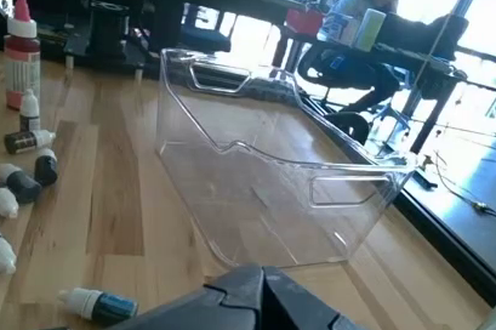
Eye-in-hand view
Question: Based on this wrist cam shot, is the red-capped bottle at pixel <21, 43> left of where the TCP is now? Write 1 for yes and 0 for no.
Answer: 1

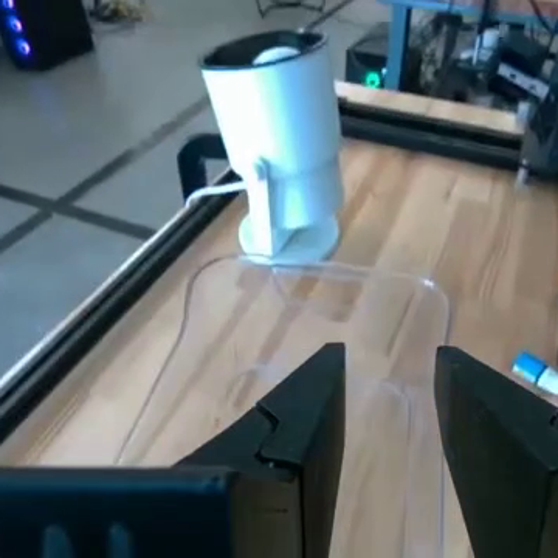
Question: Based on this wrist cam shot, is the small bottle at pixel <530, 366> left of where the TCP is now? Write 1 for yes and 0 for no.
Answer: 0

